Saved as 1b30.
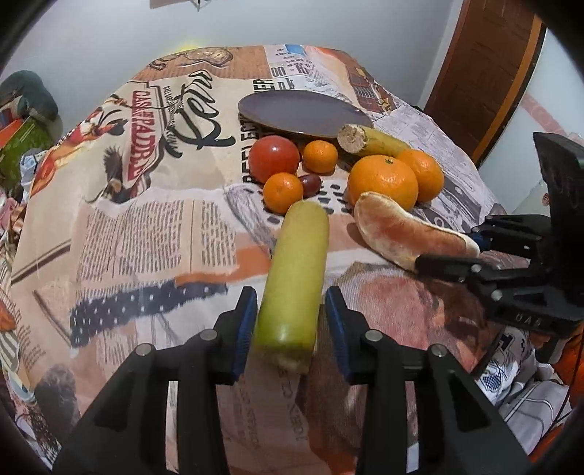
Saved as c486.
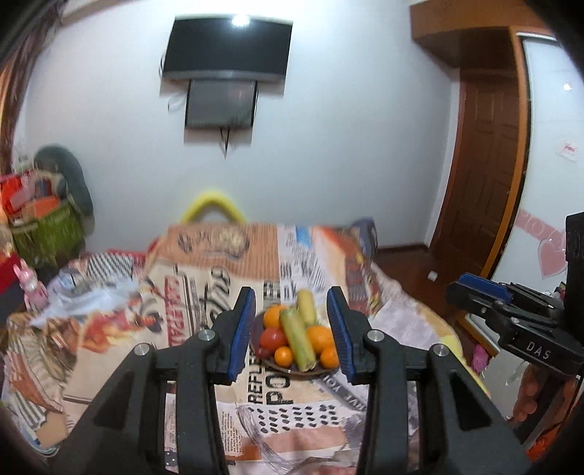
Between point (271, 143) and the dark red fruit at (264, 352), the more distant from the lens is point (271, 143).
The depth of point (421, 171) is 177.2 cm.
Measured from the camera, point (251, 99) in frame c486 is 108.4 cm away.
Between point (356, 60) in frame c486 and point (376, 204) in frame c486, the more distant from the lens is point (376, 204) in frame c486.
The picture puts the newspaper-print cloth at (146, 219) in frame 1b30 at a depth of 16.5 cm.
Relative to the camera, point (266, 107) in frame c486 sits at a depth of 120.0 cm.
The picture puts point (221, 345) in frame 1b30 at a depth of 7.5 cm.
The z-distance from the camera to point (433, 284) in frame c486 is 163.0 cm.
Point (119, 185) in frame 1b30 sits 19.0 cm from the camera.
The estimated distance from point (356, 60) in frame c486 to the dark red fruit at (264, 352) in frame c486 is 174.4 cm.
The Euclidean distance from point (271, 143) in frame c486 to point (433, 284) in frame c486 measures 169.8 cm.
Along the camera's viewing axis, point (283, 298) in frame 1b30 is 11.4 cm out.
